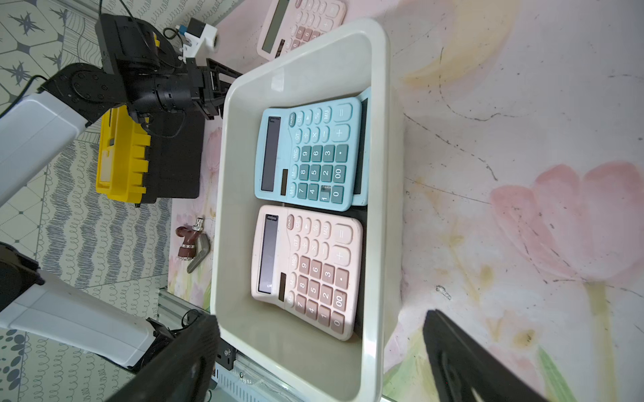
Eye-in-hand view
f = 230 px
Would the blue calculator at (309, 136) have a smaller row number than the pink calculator at (307, 246) in an image array where row 0 is the top?
Answer:
Yes
If a level laser beam moves upward across the image from its bottom, which of the pink calculator at (307, 246) or the blue calculator at (309, 136) does it cross first?
Answer:
The pink calculator
